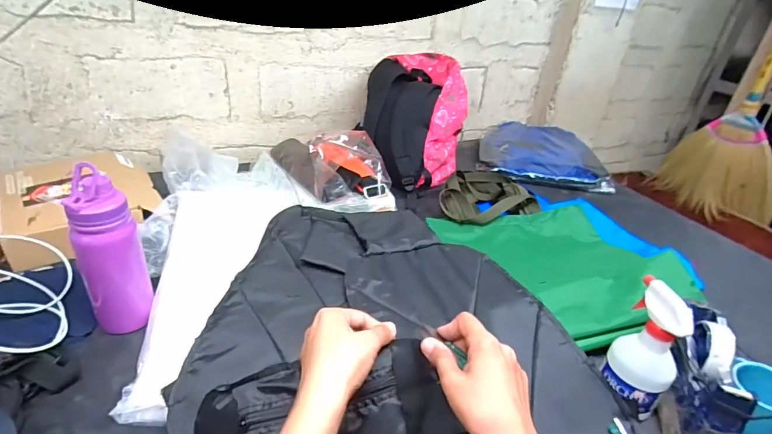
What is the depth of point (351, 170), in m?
0.836
